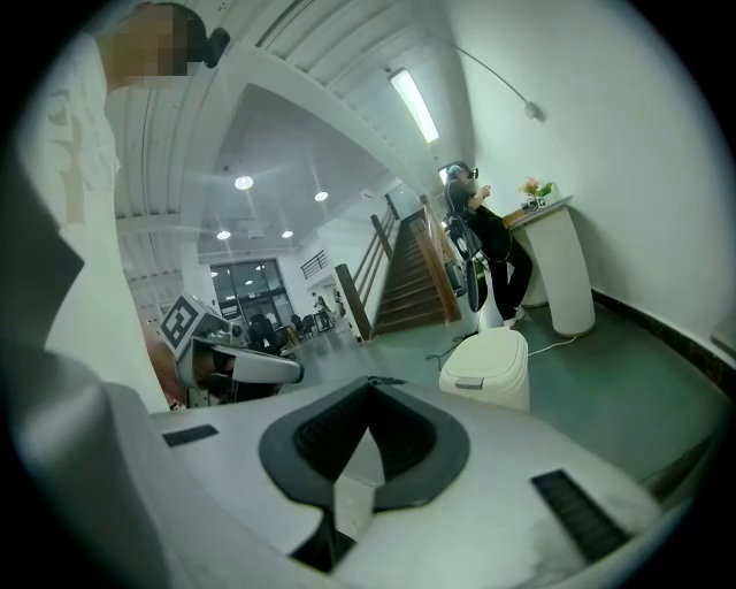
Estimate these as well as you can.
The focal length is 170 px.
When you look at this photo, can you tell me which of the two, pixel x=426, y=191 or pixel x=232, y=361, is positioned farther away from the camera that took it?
Pixel x=426, y=191 is farther.
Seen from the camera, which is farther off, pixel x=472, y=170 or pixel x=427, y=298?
Pixel x=427, y=298 is the farther one.
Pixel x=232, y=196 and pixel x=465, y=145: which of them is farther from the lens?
Probably pixel x=232, y=196.
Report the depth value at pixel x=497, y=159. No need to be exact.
Around 1.5 m.
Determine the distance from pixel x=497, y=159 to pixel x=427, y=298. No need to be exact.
2.1 m or so.
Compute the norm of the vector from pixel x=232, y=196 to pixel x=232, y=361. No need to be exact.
Straight line: 6.0 m.
